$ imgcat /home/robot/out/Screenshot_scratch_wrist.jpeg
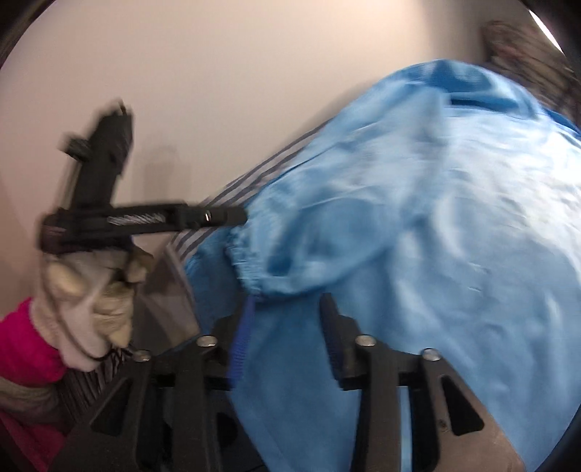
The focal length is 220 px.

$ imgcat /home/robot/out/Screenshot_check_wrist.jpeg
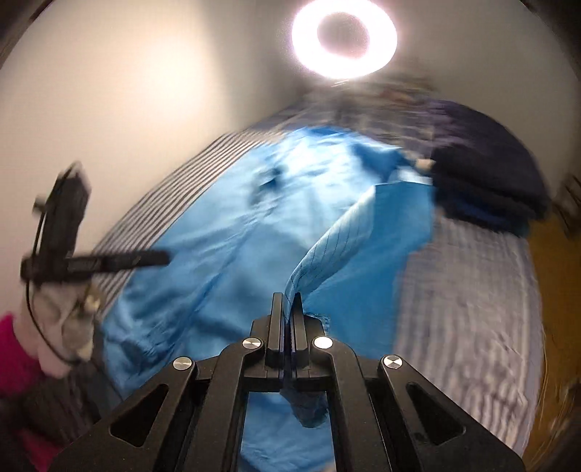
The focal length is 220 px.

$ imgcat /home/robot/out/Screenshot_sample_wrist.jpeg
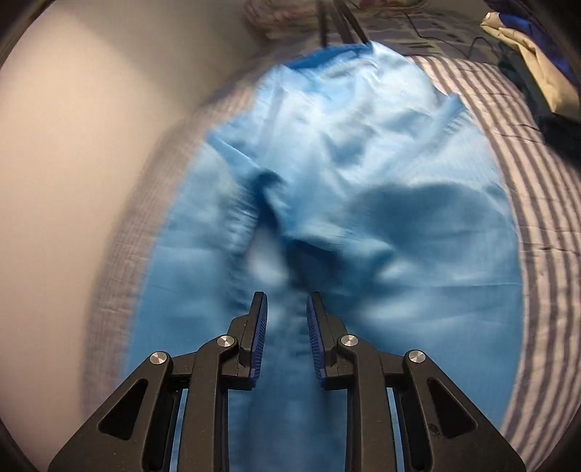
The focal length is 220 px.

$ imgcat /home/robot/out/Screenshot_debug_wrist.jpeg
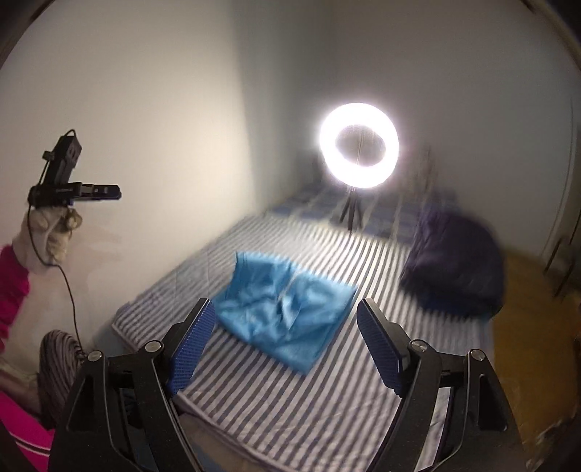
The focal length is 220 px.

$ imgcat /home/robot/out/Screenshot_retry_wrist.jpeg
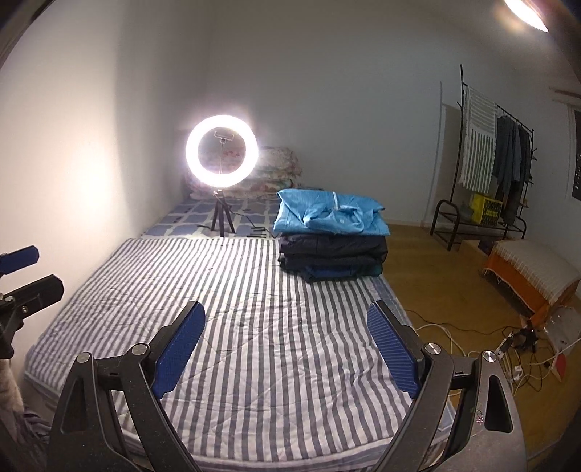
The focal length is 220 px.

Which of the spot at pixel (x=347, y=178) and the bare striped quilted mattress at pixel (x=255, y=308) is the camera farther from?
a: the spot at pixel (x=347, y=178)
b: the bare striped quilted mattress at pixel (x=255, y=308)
a
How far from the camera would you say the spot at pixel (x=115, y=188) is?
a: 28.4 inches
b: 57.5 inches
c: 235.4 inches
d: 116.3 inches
a
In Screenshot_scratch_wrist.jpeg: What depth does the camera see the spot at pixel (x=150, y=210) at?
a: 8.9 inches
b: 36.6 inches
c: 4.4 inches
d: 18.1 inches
c
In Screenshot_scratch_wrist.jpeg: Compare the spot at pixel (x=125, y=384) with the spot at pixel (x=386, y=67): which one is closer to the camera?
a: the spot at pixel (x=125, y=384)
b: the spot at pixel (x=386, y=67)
a
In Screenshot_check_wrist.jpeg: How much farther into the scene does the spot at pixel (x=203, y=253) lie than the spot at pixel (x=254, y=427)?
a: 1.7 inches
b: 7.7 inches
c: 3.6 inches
b
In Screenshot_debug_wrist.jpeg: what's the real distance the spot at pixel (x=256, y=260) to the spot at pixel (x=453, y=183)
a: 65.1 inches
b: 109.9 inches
a
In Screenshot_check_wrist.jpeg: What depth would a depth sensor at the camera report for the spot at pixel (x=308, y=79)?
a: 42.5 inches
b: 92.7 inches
a
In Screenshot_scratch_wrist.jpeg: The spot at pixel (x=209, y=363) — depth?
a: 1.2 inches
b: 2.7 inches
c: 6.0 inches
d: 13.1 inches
b
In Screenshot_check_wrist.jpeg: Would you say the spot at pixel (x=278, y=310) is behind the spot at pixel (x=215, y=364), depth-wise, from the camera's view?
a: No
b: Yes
b
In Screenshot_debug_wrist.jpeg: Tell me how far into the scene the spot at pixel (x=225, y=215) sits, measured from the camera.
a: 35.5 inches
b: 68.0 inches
a
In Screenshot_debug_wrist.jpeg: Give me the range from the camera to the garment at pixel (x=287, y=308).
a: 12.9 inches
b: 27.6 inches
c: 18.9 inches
c
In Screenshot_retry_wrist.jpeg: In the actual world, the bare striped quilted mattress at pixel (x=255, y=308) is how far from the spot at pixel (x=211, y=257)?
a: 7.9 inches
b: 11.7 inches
b
